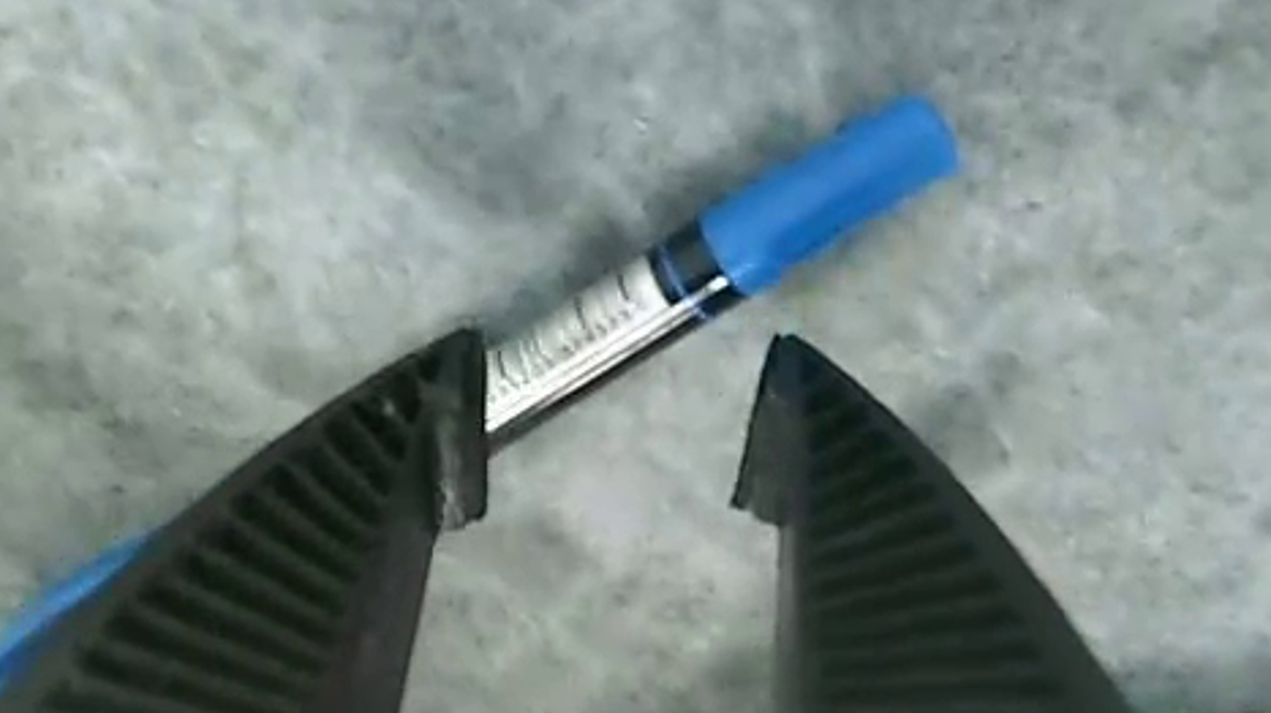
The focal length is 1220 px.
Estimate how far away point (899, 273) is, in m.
0.135
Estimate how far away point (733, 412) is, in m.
0.142
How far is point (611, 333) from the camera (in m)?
0.132
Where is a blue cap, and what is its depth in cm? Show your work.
Location: (885, 156)
Edge pixels: (719, 260), (943, 120)
Apparent span = √((943 - 719)² + (260 - 120)²) = 264 px
True span ≈ 2.6 cm
Depth = focal length · true span / apparent span = 1220 · 2.6 / 264 = 12.0 cm
